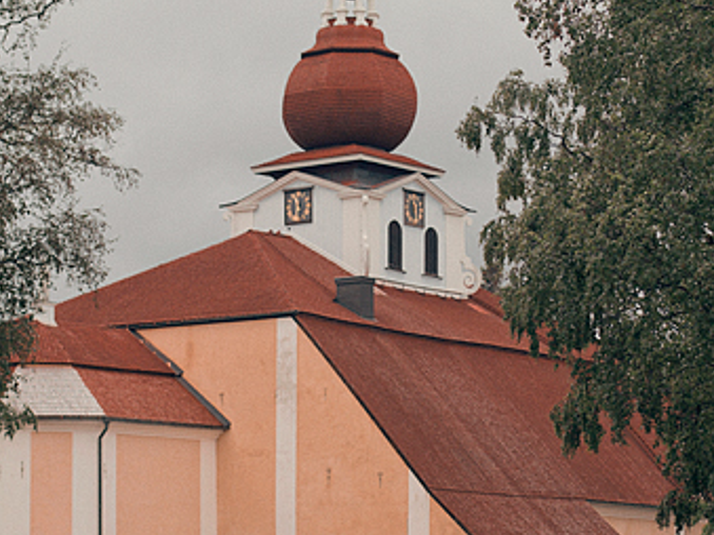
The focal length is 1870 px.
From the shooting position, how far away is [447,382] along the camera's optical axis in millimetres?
54240

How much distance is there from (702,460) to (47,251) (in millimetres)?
9759

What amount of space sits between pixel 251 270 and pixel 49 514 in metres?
10.5

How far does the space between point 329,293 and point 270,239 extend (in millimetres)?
4668

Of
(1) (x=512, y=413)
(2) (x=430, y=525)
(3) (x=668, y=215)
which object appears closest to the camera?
(3) (x=668, y=215)

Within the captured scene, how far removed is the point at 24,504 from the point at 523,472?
45.0ft

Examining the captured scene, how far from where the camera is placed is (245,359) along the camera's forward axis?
51546 mm

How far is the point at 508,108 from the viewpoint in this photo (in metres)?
32.7

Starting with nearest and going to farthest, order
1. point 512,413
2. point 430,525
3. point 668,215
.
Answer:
point 668,215 < point 430,525 < point 512,413

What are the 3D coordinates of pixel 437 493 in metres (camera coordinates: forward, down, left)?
(46.66, 5.65, -1.99)

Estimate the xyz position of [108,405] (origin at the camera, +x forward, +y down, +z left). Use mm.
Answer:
(48611, 3596, 6478)

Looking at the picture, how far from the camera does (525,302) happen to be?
26953 mm

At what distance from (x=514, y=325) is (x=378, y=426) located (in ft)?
69.2

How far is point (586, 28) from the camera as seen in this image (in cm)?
2871

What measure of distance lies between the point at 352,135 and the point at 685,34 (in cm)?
4412

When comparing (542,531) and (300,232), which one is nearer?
(542,531)

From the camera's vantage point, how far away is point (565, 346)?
24.1 m

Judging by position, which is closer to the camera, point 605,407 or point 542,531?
point 605,407

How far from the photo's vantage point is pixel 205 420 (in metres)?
51.2

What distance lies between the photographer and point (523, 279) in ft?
82.7

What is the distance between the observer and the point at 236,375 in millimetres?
51698

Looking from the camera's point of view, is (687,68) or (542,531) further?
(542,531)

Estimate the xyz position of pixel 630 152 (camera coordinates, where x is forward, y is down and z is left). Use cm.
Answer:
(2273, -139, -332)
